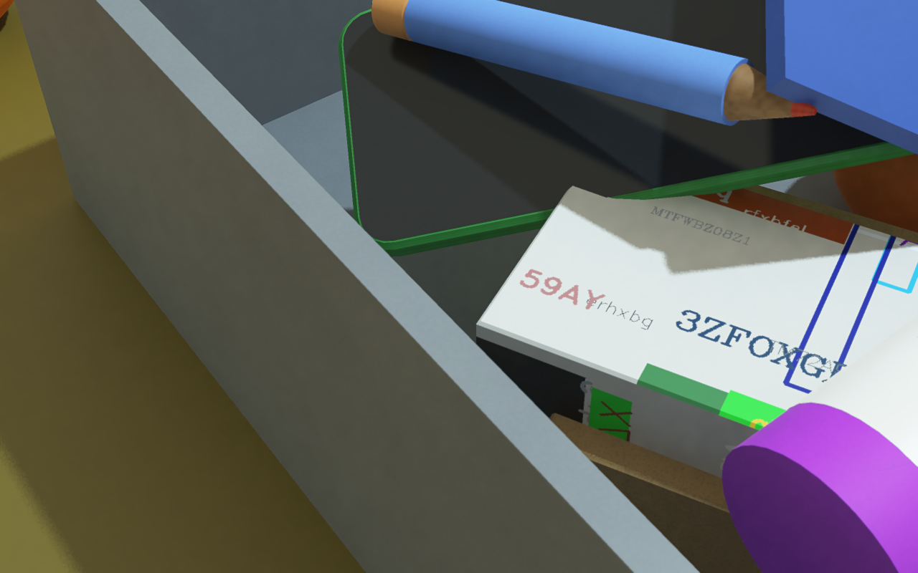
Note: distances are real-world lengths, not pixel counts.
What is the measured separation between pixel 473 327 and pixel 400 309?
0.15m

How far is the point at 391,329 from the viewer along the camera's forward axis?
9.94 inches

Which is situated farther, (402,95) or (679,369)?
(402,95)

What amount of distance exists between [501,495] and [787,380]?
3.65 inches

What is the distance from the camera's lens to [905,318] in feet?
1.04

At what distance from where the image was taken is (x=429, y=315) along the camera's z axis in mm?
249

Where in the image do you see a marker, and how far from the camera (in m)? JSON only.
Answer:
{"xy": [591, 56], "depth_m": 0.328}

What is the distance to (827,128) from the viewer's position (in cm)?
34.1

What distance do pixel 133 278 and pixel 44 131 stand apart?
0.279 ft

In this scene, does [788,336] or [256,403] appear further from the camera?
[256,403]

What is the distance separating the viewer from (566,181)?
35.2cm

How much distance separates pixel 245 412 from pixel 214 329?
0.093ft

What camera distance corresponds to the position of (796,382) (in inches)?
11.99

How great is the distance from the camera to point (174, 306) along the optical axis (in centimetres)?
39.6

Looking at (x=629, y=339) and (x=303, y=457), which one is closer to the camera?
(x=629, y=339)

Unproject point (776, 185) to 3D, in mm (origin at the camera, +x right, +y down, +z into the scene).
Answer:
(106, -34, 445)

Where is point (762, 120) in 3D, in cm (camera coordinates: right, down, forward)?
(7.9, -4.3, 34.6)

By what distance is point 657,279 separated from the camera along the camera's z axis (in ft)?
1.07
